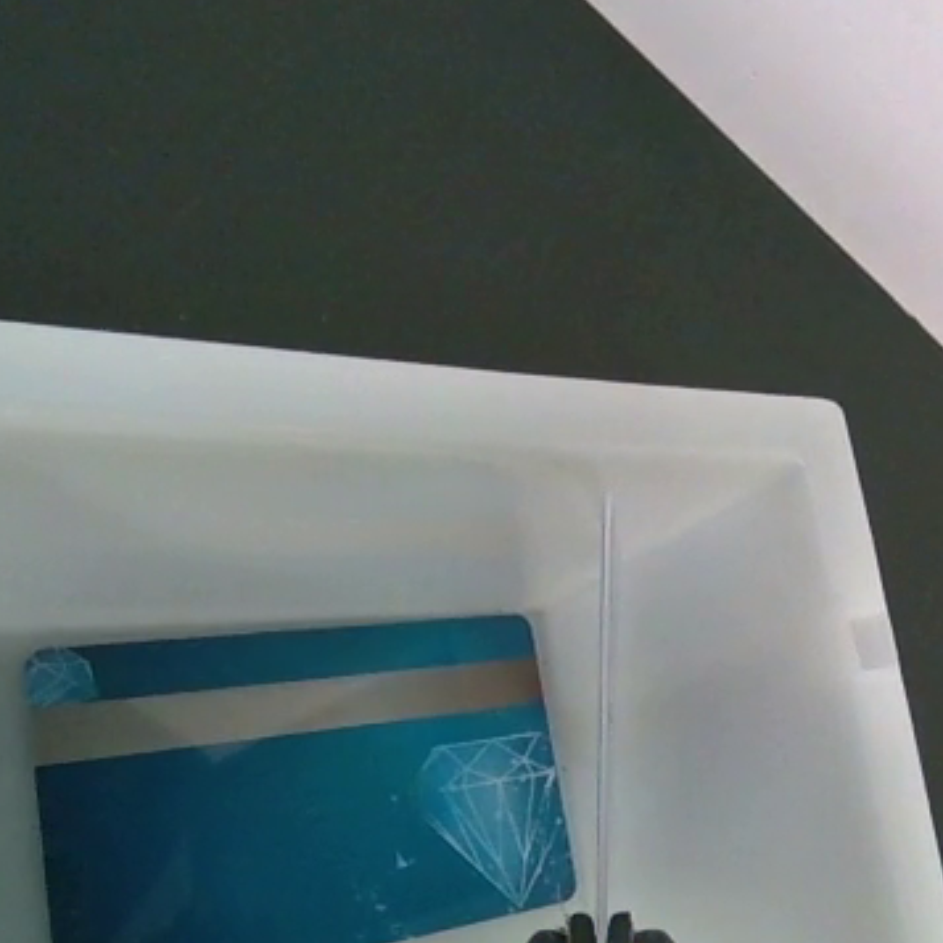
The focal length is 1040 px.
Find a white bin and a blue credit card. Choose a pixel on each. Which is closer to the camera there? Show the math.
White bin: at (278, 381), depth ≈ 10.5 cm
Blue credit card: at (289, 806), depth ≈ 16.8 cm
Comparison: 10.5 < 16.8
Answer: white bin
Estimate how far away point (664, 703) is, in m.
0.172
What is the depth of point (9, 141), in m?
0.182
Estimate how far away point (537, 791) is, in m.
0.190
